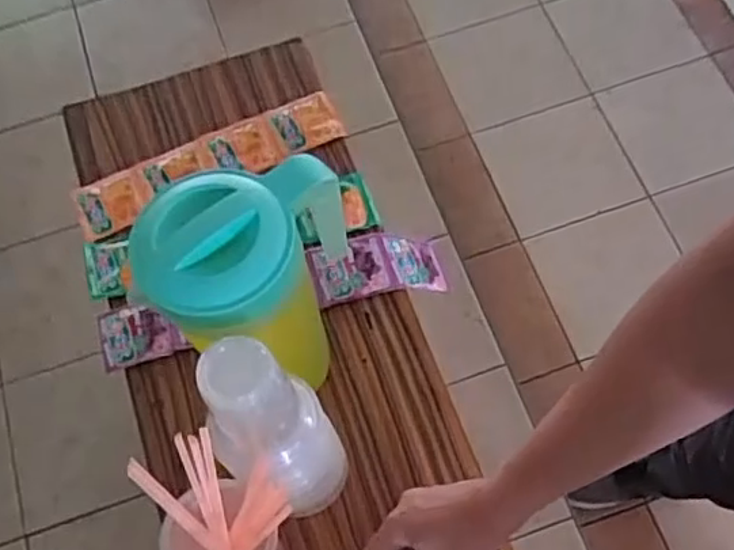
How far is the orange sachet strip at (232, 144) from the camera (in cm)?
87.0
